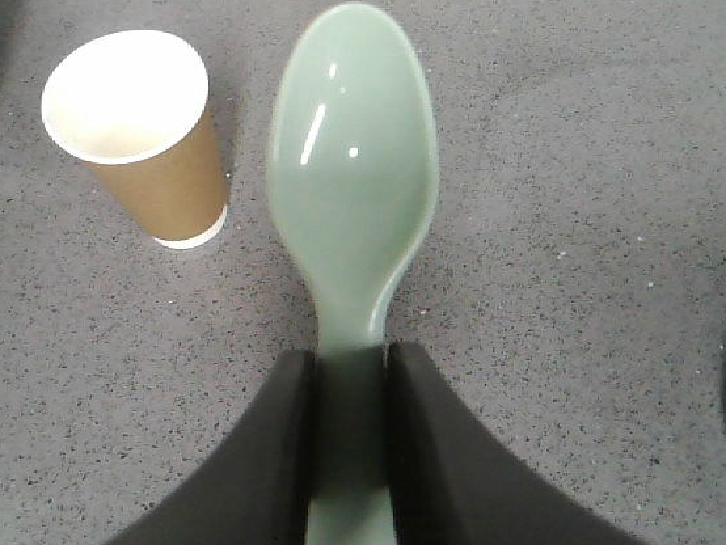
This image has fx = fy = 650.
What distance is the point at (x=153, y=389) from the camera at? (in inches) About 15.9 inches
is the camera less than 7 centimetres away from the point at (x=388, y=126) No
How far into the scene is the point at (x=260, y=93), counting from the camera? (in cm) About 50.6 centimetres
